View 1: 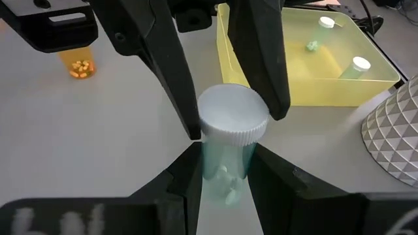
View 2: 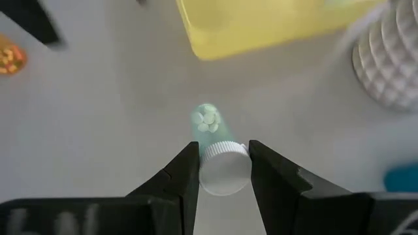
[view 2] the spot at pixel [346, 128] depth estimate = 25.4 cm
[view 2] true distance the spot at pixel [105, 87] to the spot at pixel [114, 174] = 10.4 cm
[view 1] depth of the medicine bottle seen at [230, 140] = 6.9 cm
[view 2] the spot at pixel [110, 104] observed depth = 24.8 cm
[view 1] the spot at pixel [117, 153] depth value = 25.5 cm
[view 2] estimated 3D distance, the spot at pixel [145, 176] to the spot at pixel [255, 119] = 13.9 cm
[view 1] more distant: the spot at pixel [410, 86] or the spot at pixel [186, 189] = The spot at pixel [410, 86]
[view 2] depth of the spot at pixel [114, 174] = 22.5 cm
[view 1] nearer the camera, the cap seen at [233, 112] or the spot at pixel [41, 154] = The cap seen at [233, 112]
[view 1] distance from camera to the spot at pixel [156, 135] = 27.6 cm
